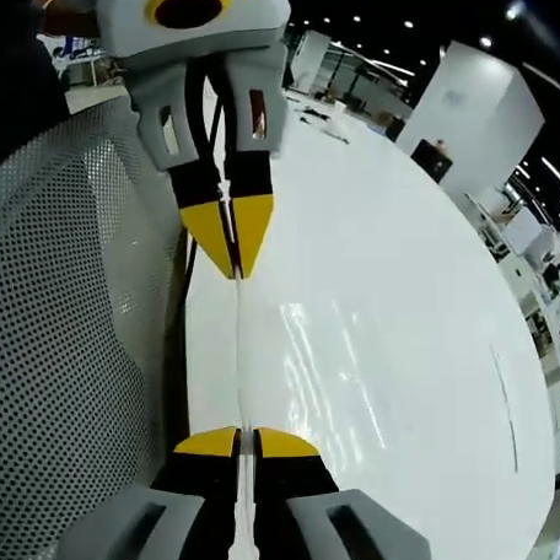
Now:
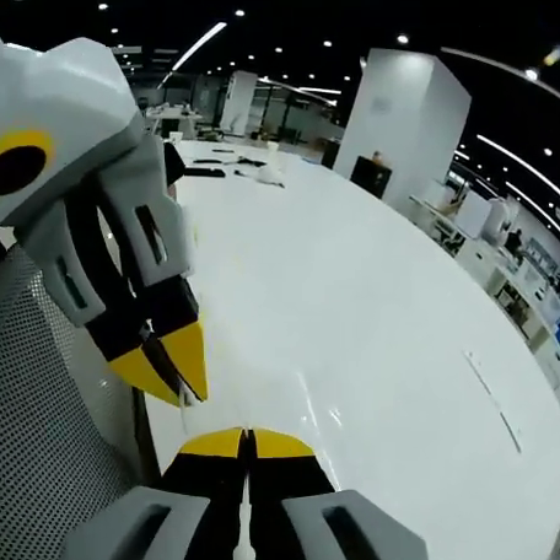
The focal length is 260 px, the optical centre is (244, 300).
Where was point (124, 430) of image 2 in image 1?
[153, 329]
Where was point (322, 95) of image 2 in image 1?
[394, 72]
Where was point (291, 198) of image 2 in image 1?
[353, 156]
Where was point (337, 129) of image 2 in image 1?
[405, 108]
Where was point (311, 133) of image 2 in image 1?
[376, 106]
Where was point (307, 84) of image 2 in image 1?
[381, 58]
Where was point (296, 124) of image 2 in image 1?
[363, 94]
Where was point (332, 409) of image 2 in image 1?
[370, 357]
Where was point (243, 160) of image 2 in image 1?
[310, 110]
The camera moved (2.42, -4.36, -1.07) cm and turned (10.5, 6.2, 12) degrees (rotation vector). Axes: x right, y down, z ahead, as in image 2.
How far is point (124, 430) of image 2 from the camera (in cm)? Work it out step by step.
Same point in image 1: (153, 329)
Lens distortion: too large to triangulate
Estimated depth ≈ 20.7 cm
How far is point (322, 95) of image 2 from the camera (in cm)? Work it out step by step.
Same point in image 1: (394, 72)
Lens distortion: too large to triangulate
Estimated depth ≈ 415.5 cm
